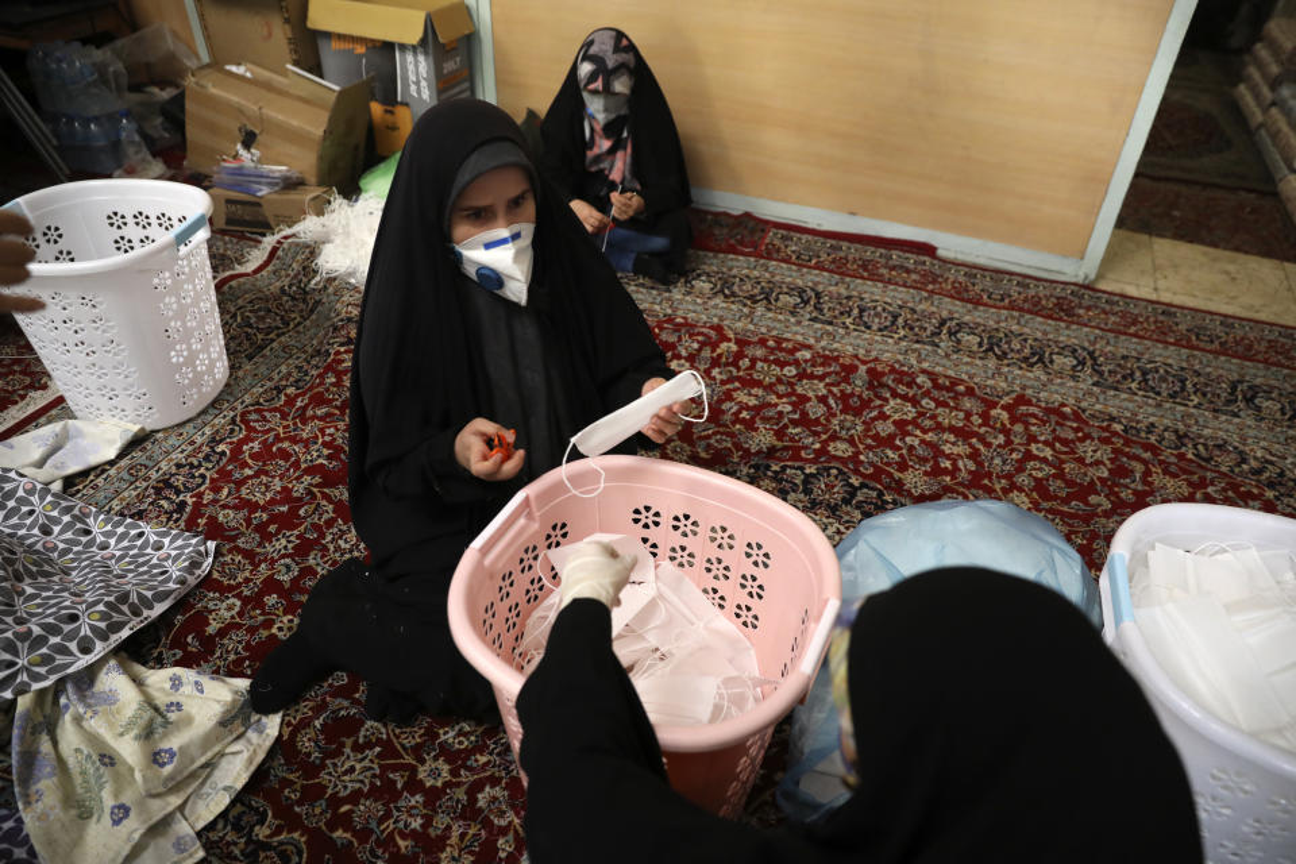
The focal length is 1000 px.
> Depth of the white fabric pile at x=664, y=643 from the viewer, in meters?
1.21
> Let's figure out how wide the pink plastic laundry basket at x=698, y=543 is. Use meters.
0.43
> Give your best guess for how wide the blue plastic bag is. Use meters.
0.46
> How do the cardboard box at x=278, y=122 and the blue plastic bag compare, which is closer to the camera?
blue plastic bag
